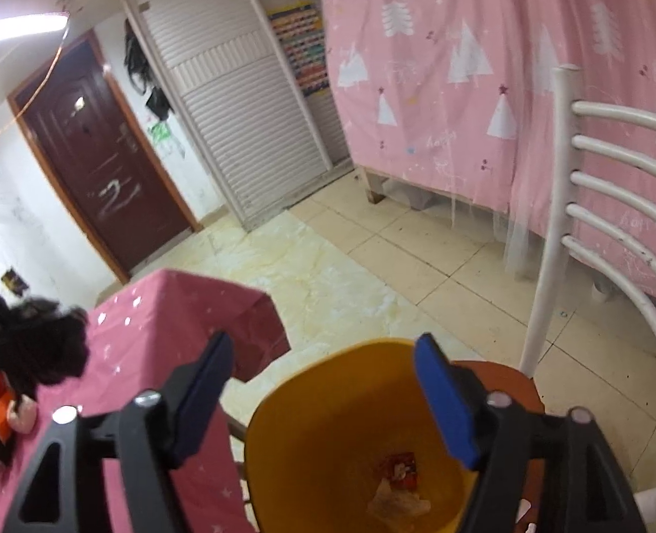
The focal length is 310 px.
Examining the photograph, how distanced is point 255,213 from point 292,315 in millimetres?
985

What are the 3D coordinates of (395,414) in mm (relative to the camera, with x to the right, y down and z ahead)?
(88, 192, 364)

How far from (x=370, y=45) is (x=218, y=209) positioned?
187.2cm

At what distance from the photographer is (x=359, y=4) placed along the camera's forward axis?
3.126ft

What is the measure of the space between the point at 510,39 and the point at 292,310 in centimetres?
132.1

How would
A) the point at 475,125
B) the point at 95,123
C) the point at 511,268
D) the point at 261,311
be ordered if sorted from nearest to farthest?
the point at 261,311 < the point at 475,125 < the point at 511,268 < the point at 95,123

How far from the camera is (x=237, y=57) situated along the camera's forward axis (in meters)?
1.52

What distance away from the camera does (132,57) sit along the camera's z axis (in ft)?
4.05

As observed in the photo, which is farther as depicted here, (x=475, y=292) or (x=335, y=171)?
(x=335, y=171)

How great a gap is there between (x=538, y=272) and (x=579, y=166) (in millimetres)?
882

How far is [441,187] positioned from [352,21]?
33.17 inches

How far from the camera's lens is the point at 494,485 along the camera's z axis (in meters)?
0.04

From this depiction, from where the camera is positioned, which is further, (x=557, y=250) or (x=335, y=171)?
(x=335, y=171)

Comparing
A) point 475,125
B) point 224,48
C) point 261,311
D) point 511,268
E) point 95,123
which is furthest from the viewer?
point 95,123

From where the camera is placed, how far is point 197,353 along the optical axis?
1.016ft

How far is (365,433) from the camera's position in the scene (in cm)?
37.6

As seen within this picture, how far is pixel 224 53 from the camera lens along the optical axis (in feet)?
4.84

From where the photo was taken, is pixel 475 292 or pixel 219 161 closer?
pixel 475 292

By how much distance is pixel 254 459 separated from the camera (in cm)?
24.2

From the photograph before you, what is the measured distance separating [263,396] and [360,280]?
2.060 feet

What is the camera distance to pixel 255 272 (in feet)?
5.49

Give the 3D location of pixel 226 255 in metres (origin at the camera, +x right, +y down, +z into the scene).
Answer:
(-0.665, -0.072, 1.950)

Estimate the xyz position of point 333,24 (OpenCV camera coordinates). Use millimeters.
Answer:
(32, -1154, 1148)
